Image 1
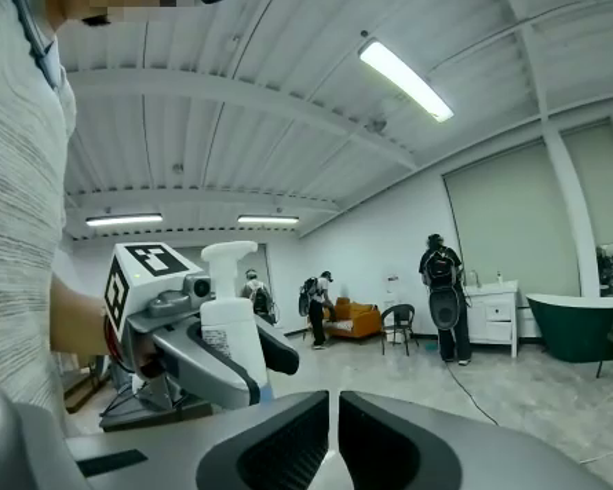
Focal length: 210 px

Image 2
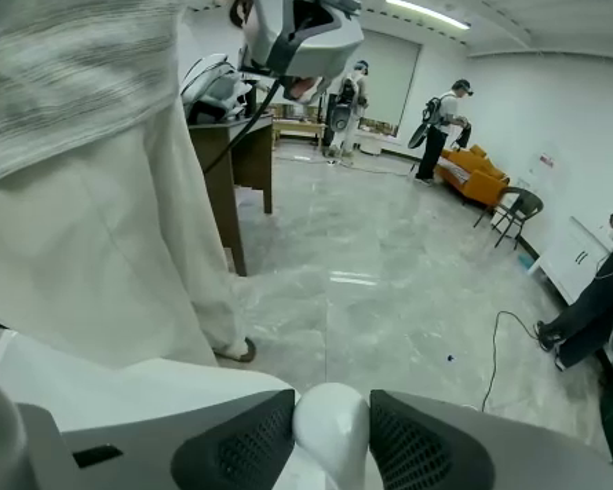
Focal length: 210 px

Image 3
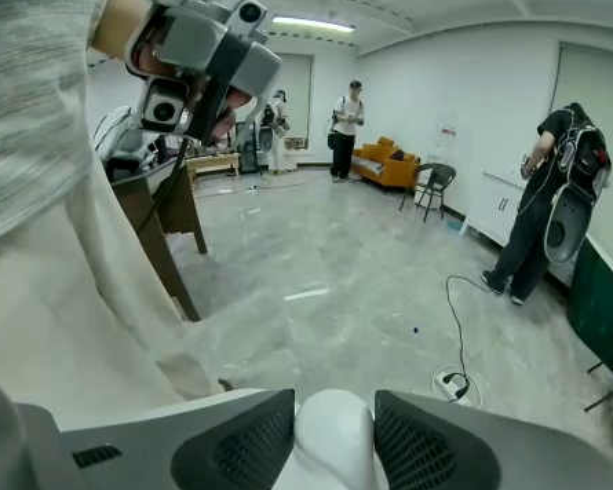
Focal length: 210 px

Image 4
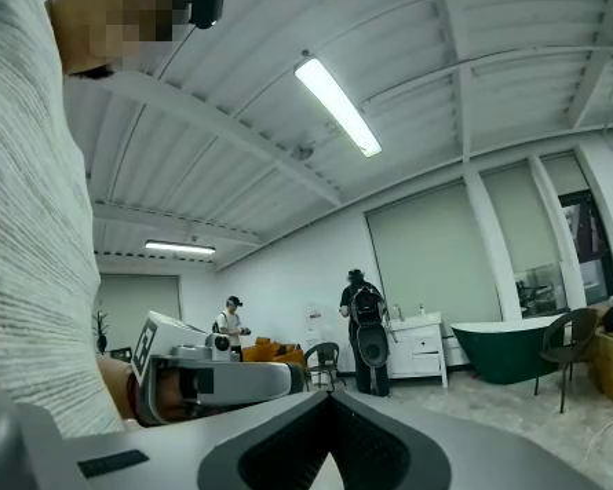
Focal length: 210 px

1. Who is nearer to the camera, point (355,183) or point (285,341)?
Point (355,183)
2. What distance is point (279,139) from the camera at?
2.13 m
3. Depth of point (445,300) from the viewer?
2.32 m
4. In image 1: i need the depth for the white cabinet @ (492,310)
1.66 m
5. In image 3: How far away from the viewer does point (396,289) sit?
1.24 m
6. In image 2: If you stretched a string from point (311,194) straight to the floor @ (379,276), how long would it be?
1.19 m
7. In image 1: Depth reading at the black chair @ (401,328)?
2.53 m
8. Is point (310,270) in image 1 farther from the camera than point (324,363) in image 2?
Yes
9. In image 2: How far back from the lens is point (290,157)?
3.20 m
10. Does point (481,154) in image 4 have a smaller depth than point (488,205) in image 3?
No
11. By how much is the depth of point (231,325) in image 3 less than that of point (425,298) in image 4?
1.48 m
